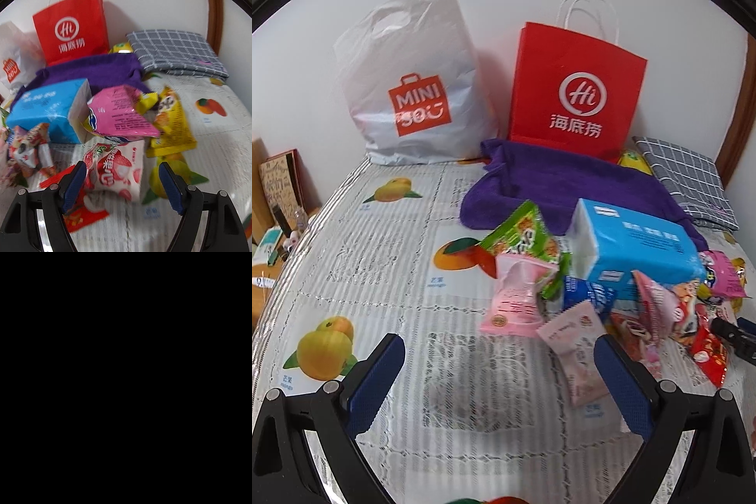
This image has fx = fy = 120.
- For this image, determine the depth of the surface at column 145, row 72.
A. 27 cm
B. 16 cm
C. 10 cm
- A
- Determine whether the yellow packet @ column 172, row 124 is positioned at a distance of less than 26 cm from the camera.
A. Yes
B. No
- A
- Estimate how far from the lens the white strawberry-print packet @ column 114, row 170 is.
A. 11 cm
B. 6 cm
C. 35 cm
D. 20 cm
- A
- Camera distance of the surface at column 108, row 70?
A. 18 cm
B. 50 cm
C. 11 cm
D. 30 cm
- D
- When you look at this photo, can you tell me which of the two, the surface at column 45, row 64 or the pink packet @ column 120, row 114, is positioned farther away from the camera that took it?
A. the pink packet @ column 120, row 114
B. the surface at column 45, row 64
- B
- I need to know which of the surface at column 84, row 164 and the surface at column 139, row 50 is farther from the camera.
A. the surface at column 139, row 50
B. the surface at column 84, row 164
- A
- Give an estimate of the distance between the pink packet @ column 120, row 114 and the white strawberry-print packet @ column 114, row 170.
A. 6 cm
B. 19 cm
C. 10 cm
D. 35 cm
- A
- I want to know how far the surface at column 181, row 112 is from the camera.
A. 24 cm
B. 9 cm
C. 12 cm
D. 17 cm
- C
